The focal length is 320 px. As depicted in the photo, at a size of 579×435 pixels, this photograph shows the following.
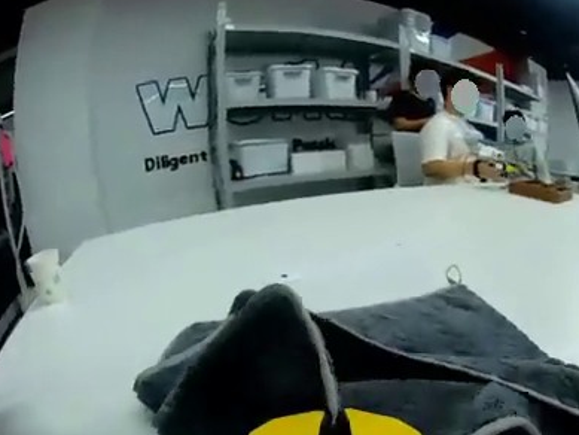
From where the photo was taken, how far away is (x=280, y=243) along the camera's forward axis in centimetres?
62.8

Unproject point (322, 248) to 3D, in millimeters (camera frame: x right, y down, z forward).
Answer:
(60, 56, 579)

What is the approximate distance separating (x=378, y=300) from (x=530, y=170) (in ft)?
7.82

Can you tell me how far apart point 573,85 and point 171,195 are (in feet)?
9.86

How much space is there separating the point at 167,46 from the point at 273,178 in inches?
59.11

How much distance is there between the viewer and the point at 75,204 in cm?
198.9

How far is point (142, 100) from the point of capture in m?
2.25

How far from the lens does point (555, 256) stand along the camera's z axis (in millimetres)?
447

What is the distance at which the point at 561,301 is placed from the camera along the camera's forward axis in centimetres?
30.1

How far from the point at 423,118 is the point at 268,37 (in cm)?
129.4

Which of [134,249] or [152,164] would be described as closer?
[134,249]

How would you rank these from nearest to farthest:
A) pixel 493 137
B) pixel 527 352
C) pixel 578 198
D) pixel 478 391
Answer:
pixel 478 391 < pixel 527 352 < pixel 578 198 < pixel 493 137

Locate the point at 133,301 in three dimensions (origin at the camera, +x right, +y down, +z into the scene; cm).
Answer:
(-24.2, 11.6, 42.7)

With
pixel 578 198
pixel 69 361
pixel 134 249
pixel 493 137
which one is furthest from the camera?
pixel 493 137

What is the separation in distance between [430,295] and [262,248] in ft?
1.15

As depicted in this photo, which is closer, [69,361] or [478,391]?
[478,391]

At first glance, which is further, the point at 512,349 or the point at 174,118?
the point at 174,118

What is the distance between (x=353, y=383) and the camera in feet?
0.68

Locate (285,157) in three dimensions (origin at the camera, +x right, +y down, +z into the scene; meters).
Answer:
(-0.041, -0.469, 2.426)

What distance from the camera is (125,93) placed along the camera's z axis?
218.1cm

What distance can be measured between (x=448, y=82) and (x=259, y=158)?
1414mm

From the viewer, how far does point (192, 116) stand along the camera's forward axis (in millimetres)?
2456

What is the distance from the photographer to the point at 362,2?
274.7 cm
